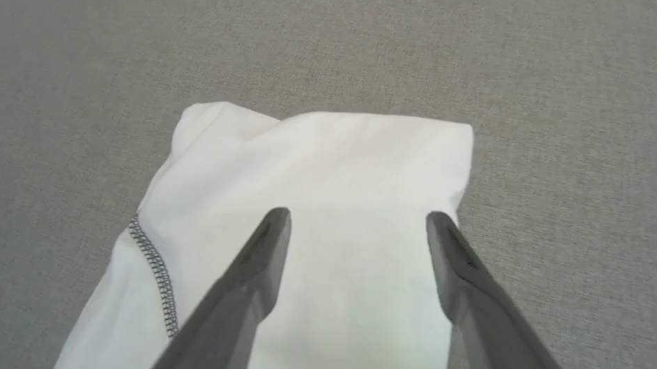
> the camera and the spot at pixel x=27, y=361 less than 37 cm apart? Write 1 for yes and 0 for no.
1
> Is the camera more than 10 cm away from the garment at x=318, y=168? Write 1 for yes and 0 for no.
1
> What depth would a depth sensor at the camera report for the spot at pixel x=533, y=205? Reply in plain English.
17.1 cm from the camera.
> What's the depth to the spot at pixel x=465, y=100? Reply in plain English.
20.2 cm from the camera.
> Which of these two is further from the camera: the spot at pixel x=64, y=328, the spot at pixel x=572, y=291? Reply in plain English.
My answer is the spot at pixel x=64, y=328.
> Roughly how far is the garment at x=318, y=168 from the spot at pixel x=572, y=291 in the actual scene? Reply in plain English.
13.3 cm or so.
